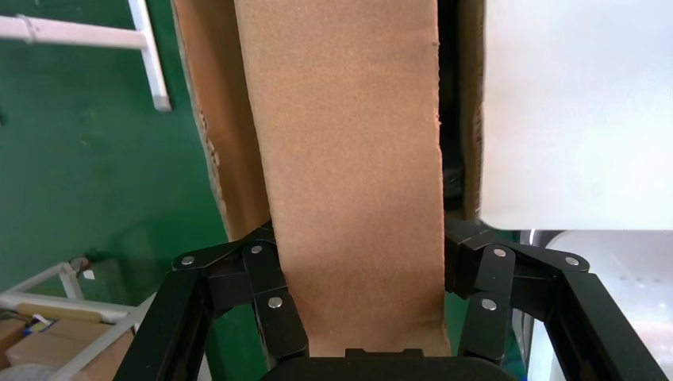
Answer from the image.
Check if the small carton at (348,158) is closer to camera than the big carton at (215,143).

yes

Please report the distance between the lens and point (148,112). [feet] Round it. Just the number.

4

Farther one, point (33,298) or point (353,211)?

point (33,298)

Which is farther away in this picture, point (99,294) or point (17,306)?

point (99,294)

Can you tell how far point (66,62) is from the camera? [feet] Round it. Just the number.

4

How far does point (33,298) sit from the big carton at (215,143)? [feet] Round it. Just the number.

5

Please determine how far apart the small carton at (348,158) and point (99,294) are. [feet] Round it. Just the number.

8

